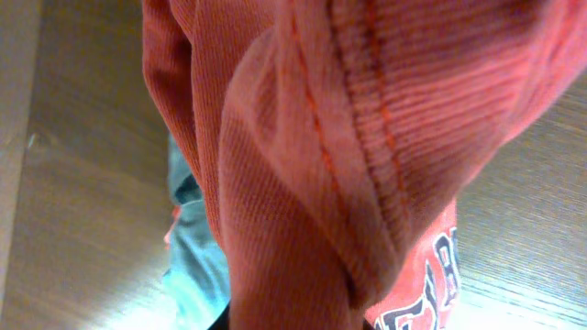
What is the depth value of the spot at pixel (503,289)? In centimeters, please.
Its depth is about 27.5 centimeters.

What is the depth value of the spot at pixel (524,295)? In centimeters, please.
Its depth is about 27.3 centimeters.

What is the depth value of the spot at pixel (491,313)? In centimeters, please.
Its depth is about 28.0 centimeters.

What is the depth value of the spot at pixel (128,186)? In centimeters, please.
Its depth is about 33.4 centimeters.

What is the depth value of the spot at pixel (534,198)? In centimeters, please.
Its depth is about 26.2 centimeters.

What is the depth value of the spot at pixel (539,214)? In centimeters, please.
Its depth is about 26.3 centimeters.

